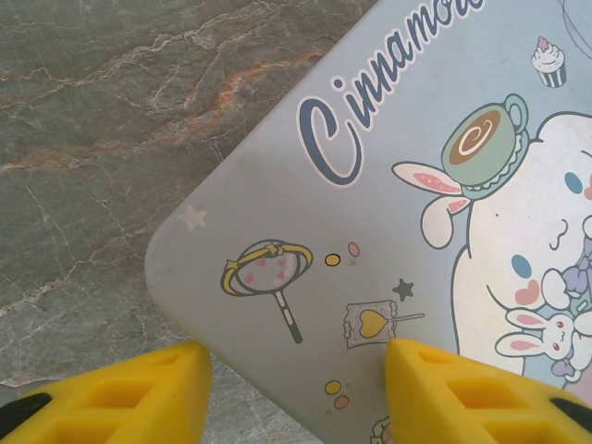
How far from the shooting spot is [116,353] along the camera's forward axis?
0.14m

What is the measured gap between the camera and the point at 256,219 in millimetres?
88

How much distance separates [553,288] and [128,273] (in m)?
0.15

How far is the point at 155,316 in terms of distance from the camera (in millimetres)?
147

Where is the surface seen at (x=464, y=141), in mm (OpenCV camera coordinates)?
(50, -24, 105)

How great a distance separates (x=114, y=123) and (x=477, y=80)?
0.445 ft

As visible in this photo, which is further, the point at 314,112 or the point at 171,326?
the point at 171,326

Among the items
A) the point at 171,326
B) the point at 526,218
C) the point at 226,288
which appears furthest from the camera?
the point at 171,326

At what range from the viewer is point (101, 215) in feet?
0.48

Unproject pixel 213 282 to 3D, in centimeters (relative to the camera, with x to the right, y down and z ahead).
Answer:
(-1.8, 1.4, 8.4)

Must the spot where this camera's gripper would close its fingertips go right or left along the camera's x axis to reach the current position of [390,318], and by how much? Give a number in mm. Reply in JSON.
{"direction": "right", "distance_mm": 25}

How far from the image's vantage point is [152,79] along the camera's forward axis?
155 millimetres

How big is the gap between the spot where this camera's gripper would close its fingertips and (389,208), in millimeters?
46

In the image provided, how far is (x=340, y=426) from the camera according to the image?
0.09 meters

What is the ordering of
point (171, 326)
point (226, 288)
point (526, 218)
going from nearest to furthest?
1. point (226, 288)
2. point (526, 218)
3. point (171, 326)

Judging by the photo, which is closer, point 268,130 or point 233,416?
point 268,130

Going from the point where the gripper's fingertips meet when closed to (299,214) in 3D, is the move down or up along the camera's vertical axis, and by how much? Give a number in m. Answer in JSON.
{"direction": "up", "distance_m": 0.037}

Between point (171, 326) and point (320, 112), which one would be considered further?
point (171, 326)

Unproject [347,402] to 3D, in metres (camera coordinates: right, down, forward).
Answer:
(0.014, 0.045, 0.091)

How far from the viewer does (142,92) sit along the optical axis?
0.505 ft

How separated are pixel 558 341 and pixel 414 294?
0.168ft

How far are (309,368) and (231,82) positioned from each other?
0.13 m

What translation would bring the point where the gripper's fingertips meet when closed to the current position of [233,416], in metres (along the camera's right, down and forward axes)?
(-0.025, 0.046, 0.058)

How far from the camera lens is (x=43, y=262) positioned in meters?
0.14

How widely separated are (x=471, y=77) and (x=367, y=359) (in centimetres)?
8.6

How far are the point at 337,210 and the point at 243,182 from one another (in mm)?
24

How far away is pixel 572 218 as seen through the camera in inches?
4.50
